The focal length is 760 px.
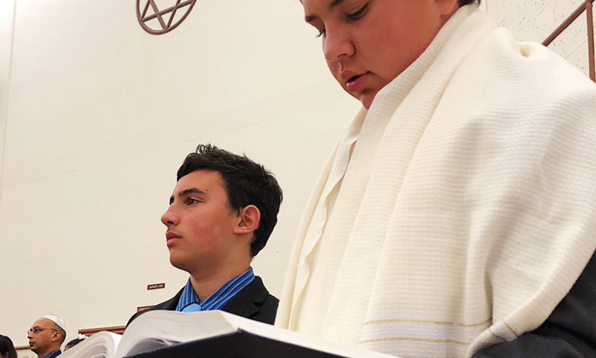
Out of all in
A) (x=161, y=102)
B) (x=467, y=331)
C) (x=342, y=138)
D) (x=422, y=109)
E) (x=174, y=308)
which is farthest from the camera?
(x=161, y=102)

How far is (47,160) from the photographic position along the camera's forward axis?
871 cm

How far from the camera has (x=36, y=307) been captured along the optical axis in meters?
8.24

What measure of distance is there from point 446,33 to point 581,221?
45 cm

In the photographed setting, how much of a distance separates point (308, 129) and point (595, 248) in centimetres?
568

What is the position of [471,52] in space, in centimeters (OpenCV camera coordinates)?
(26, -19, 113)

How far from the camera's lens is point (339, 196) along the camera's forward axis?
1.18 meters

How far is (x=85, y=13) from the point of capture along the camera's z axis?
880 cm

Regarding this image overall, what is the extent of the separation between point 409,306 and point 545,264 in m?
0.16

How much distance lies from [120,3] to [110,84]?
940 millimetres

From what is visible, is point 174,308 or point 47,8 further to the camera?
point 47,8

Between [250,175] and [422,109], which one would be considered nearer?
[422,109]

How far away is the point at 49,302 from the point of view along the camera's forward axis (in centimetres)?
814

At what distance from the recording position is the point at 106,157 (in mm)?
8103

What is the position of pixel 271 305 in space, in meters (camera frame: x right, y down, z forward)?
(-0.10, 0.45, 2.73)

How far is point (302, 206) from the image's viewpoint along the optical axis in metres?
6.21

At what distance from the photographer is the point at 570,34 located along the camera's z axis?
4.11 metres

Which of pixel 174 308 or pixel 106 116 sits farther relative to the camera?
pixel 106 116

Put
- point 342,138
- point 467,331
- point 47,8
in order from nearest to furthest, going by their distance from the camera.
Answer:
1. point 467,331
2. point 342,138
3. point 47,8

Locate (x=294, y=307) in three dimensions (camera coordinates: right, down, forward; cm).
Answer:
(-1, 20, 120)

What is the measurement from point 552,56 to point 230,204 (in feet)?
6.69

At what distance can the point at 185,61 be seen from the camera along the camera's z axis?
25.1ft

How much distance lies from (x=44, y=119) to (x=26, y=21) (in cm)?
152
